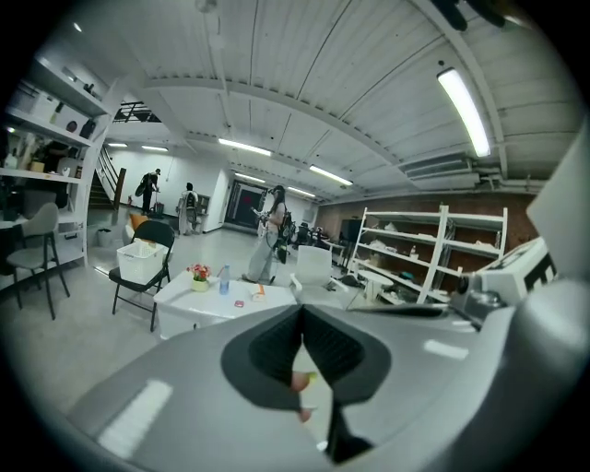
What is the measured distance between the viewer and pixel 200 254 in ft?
8.134

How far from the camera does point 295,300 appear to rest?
1.115 metres

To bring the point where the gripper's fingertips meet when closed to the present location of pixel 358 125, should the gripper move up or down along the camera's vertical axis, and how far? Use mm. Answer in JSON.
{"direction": "up", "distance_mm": 1855}

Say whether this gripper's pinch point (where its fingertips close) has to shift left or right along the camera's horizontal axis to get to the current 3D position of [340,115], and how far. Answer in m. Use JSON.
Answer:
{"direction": "right", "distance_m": 0.627}

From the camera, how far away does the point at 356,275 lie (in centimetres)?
343.4

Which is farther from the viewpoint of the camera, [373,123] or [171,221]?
[171,221]

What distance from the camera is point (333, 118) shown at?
173.8 cm

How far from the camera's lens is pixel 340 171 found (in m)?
3.697

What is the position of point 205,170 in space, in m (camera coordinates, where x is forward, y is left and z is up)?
(3.923, 3.198, 2.259)

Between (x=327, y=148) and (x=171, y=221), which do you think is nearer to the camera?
(x=327, y=148)

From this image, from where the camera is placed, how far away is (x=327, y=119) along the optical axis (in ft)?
5.632

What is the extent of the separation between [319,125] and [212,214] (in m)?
4.361

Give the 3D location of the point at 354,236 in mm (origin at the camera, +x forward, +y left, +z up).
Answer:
(4059, -1664, 4)

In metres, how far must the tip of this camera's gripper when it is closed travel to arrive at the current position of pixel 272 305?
0.994

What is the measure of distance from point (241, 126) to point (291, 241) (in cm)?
358.9

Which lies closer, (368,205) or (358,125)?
(358,125)

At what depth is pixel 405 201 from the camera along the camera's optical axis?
3.012 metres

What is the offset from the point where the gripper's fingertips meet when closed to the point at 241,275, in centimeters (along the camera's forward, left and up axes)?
(208.8, 97.6, -59.7)

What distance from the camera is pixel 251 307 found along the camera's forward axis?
0.868 metres

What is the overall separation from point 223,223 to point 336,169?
4753mm

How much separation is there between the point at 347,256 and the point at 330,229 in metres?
1.797

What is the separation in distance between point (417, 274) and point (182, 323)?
350.2 cm

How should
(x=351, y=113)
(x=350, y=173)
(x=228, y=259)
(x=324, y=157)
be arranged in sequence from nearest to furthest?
(x=351, y=113) < (x=228, y=259) < (x=324, y=157) < (x=350, y=173)

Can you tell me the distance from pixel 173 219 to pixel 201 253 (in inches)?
87.60

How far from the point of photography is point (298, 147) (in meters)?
3.002

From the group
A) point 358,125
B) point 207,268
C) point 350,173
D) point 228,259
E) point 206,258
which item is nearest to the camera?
point 207,268

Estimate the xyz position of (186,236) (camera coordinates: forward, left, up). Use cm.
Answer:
(330.8, 319.2, 0.4)
